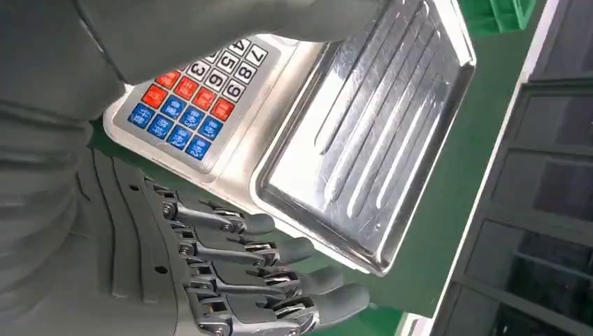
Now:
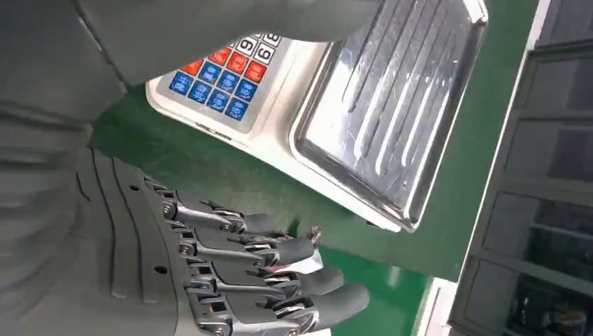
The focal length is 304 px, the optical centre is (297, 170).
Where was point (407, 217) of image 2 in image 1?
[378, 261]
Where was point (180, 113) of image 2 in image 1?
[137, 147]
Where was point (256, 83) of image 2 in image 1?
[222, 121]
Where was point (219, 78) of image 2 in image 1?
[182, 113]
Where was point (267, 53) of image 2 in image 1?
[237, 90]
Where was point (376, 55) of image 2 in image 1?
[356, 94]
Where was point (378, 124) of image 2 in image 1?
[353, 167]
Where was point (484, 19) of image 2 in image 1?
[472, 63]
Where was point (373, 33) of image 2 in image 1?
[354, 73]
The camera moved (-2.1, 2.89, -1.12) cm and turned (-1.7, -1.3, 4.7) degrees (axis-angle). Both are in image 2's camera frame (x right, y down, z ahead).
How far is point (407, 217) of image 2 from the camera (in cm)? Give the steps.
Match in image 1: (378, 261)
Lens distortion: small
With the camera's turn undone = (378, 261) rotated by (1.7, 1.3, -4.7) degrees = (392, 245)
Disparity in y = 245 − 217 = 28 px
Pixels from centre = 245 − 170 = 75 px
Depth = (focal length × move down − pixels from centre × move ahead) / disparity = (304 × 2.89 − 75 × (-1.12)) / 28 = (878.56 − (-84)) / 28 = 962.56 / 28 = 34.4 cm
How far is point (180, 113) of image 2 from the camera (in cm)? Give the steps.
Match in image 1: (137, 147)
Lens distortion: small
With the camera's turn undone = (137, 147) rotated by (1.7, 1.3, -4.7) degrees = (144, 151)
Disparity in y = 151 − 113 = 38 px
Pixels from centre = 151 − 170 = -19 px
Depth = (focal length × move down − pixels from centre × move ahead) / disparity = (304 × 2.89 − (-19) × (-1.12)) / 38 = (878.56 − 21.28) / 38 = 857.28 / 38 = 22.6 cm
